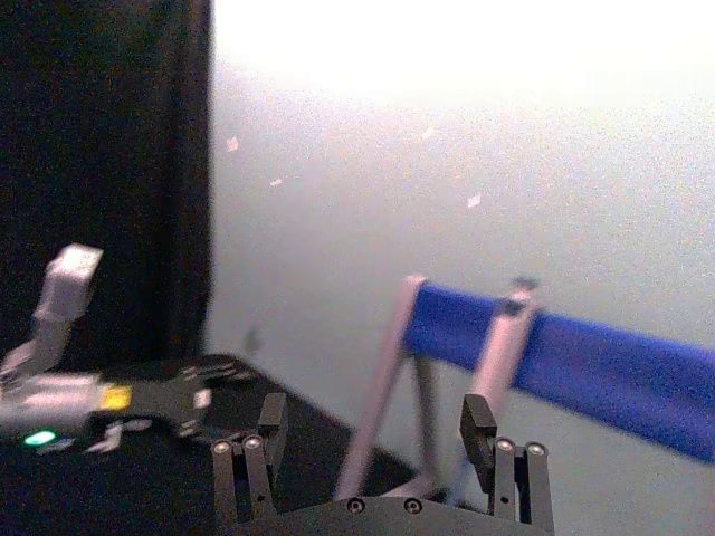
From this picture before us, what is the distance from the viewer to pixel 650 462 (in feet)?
1.300

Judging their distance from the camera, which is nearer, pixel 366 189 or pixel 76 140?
pixel 366 189

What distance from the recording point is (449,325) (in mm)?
415

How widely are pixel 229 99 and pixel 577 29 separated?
0.743 metres

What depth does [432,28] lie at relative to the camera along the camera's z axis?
562mm

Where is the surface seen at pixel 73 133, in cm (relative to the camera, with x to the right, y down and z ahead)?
(-55.5, -26.6, 85.8)

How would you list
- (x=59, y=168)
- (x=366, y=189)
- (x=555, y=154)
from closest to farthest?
(x=555, y=154)
(x=366, y=189)
(x=59, y=168)

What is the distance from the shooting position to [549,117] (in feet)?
1.497

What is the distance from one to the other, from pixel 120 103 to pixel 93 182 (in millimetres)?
175

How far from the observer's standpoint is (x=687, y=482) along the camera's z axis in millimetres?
377

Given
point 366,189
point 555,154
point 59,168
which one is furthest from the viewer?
point 59,168

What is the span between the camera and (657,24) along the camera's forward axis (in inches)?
15.09

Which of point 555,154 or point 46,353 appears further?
point 555,154

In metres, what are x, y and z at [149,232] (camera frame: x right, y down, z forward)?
(-0.461, -0.080, 0.982)

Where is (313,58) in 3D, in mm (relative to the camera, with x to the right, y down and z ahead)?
(-71, -358, 747)

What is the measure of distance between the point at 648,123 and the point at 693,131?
0.035m

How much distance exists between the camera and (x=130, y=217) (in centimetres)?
95.0

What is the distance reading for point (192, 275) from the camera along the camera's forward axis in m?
1.022

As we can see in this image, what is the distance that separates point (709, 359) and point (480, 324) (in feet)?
0.534

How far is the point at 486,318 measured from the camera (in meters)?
0.391

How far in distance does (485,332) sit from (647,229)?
0.175 meters

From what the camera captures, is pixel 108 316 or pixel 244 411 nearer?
pixel 244 411

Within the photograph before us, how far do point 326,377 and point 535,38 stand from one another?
56.4cm
